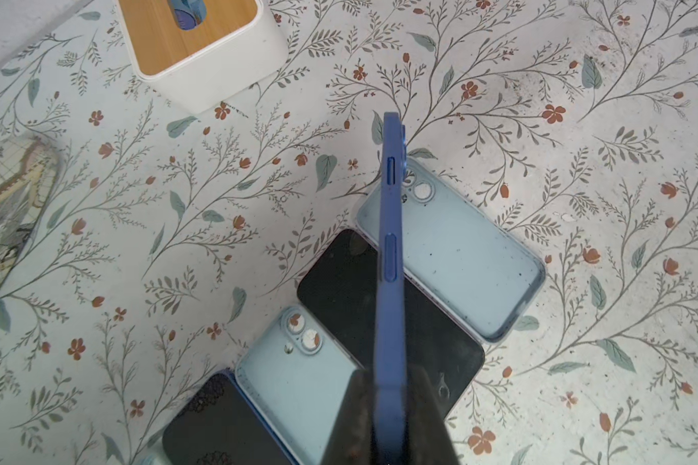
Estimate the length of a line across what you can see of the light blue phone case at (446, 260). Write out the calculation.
Real span ~ 7.5 cm
Edge pixels: (424, 288), (483, 214)
Span in pixels = sqrt((483 - 424)**2 + (288 - 214)**2) = 95 px
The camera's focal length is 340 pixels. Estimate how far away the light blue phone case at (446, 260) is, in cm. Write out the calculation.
Distance = focal length * real span / span in pixels = 340 * 7.5 / 95 = 26.8 cm
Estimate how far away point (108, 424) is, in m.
0.283
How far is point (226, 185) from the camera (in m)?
0.323
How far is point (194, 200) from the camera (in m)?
0.323
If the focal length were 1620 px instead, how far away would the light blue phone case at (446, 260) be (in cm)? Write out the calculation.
Distance = focal length * real span / span in pixels = 1620 * 7.5 / 95 = 127.9 cm
